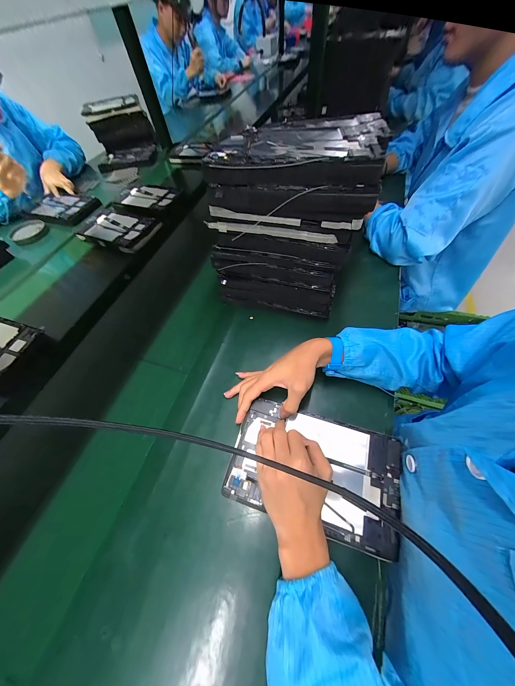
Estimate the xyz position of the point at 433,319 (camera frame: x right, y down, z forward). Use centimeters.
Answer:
(66.4, -8.8, 83.9)

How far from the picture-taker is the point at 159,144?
39.78 inches

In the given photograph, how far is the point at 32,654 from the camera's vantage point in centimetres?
28.1

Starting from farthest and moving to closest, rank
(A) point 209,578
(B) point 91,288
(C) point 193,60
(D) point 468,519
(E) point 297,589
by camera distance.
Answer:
(C) point 193,60 > (B) point 91,288 > (A) point 209,578 > (E) point 297,589 > (D) point 468,519

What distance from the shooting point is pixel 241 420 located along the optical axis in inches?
15.16

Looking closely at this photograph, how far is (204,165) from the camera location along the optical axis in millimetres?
302

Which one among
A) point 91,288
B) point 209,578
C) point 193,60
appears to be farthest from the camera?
point 193,60

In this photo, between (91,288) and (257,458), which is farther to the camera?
(91,288)

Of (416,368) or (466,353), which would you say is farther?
(416,368)

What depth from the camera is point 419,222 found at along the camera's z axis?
1.549 ft

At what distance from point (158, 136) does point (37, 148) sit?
0.461 m

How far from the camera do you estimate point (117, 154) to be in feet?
3.146

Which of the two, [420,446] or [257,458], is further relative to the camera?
[420,446]

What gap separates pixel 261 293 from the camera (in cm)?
48.9

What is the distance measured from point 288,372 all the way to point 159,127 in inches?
47.91

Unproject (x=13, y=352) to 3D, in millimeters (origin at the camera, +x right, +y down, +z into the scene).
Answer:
(-545, 22, 495)

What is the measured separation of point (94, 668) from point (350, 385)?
1.708 ft

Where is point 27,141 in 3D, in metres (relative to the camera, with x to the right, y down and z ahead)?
(-0.857, -0.752, 0.826)

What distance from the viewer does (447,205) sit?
450 millimetres

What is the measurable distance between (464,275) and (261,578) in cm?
88.3

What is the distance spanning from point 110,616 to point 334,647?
0.293m

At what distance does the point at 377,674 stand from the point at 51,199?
4.401 feet

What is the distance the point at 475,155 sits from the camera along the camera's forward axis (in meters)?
0.410
